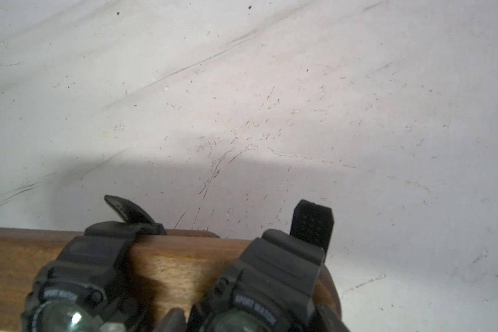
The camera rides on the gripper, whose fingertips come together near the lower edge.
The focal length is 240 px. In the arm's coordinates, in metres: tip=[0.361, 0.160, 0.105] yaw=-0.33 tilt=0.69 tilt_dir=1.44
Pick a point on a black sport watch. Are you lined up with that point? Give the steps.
Black sport watch: at (254, 329)
Going straight down, the gripper lands at: (249, 319)
Error right in the image ≈ 0.004 m
Error up in the image ≈ 0.001 m
Image right, in the arm's axes = (cos(yaw), sin(yaw)) = (cos(-0.33), sin(-0.33)) = (0.946, -0.324)
Image up, in the arm's axes = (-sin(yaw), cos(yaw)) = (0.324, 0.946)
Move = error right × image right + error up × image up = 0.004 × (0.946, -0.324) + 0.001 × (0.324, 0.946) = (0.004, 0.000) m
Goal = tip + move = (0.361, 0.160) + (0.004, 0.000) = (0.365, 0.160) m
Length of the move = √(0.004² + 0.000²) = 0.004 m
Lined up (within 0.02 m)? 0.004 < 0.02, so yes
